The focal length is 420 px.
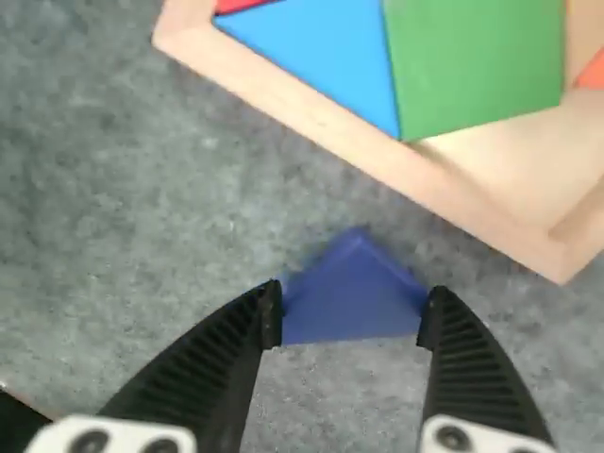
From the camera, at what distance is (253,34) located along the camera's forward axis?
92mm

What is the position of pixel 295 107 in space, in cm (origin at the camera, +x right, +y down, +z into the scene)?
(-0.3, -2.8, 9.8)

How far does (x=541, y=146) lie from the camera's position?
0.336ft

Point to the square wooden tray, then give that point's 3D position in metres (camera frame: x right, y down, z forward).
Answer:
(378,156), at (0.016, -0.017, 0.103)

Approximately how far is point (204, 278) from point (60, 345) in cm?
5.8

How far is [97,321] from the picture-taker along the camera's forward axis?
0.136m

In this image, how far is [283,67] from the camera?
0.312ft

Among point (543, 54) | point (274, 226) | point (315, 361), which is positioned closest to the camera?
point (543, 54)

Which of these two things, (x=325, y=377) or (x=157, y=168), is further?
(x=325, y=377)

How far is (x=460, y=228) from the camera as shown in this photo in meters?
0.118

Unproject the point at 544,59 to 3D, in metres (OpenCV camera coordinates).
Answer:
(0.051, -0.036, 0.093)

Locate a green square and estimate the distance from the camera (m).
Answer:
(473, 57), 0.093 m

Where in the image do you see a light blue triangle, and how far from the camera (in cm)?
(322, 48), 9.3 cm

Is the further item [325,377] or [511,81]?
[325,377]

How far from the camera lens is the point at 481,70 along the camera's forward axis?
0.094 meters

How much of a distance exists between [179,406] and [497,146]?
91mm

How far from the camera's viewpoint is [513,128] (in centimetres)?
10.2

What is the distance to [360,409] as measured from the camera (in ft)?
0.493

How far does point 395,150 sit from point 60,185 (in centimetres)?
8.9

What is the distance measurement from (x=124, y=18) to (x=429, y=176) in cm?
8.0
